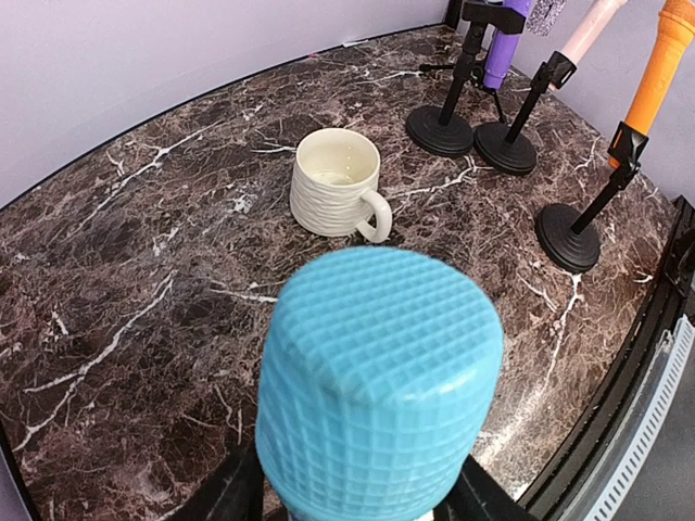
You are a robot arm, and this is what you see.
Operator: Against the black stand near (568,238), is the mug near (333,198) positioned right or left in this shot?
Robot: left
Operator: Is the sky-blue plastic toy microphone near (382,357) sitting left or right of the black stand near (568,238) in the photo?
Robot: left
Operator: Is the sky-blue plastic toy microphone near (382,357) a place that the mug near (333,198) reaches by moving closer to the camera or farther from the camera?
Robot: closer
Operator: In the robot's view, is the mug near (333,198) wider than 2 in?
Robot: yes
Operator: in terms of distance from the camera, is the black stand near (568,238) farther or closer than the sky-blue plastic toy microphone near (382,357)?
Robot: farther
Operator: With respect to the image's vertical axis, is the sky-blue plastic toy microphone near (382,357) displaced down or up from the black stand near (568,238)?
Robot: down
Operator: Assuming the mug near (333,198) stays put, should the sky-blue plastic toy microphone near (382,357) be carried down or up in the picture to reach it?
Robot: up
